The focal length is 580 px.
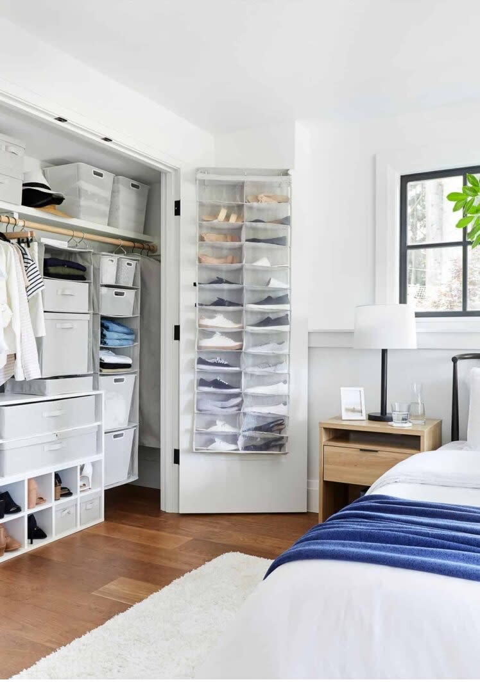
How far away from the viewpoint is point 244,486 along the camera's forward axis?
3732 millimetres

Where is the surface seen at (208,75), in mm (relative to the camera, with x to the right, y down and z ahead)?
(-172, -1437, 3113)

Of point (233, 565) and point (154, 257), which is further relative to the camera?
point (154, 257)

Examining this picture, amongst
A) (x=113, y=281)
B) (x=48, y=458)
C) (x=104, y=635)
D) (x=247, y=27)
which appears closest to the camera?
(x=104, y=635)

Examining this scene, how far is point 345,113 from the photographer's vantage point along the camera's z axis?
3607 mm

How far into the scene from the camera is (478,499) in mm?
1915

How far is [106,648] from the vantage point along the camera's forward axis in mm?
2066

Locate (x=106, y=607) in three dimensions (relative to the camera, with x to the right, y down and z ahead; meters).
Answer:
(-0.56, 1.12, 2.42)

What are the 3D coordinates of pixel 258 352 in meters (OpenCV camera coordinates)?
(0.12, 0.08, 3.71)

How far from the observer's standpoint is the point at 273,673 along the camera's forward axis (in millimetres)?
1129

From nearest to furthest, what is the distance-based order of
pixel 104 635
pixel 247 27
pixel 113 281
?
pixel 104 635
pixel 247 27
pixel 113 281

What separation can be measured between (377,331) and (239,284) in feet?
3.18

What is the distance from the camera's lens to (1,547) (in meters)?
2.97

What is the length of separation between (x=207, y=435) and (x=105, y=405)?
0.73 m

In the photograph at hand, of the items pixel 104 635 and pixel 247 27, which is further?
pixel 247 27

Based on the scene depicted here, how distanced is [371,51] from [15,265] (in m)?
2.11

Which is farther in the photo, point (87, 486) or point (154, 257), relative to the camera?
point (154, 257)

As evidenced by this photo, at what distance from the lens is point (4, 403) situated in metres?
3.01

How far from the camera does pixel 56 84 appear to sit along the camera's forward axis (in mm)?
2818

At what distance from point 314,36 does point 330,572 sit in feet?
7.82

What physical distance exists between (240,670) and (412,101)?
3240 millimetres

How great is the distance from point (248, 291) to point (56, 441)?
4.90ft

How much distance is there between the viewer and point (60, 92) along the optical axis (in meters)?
2.84
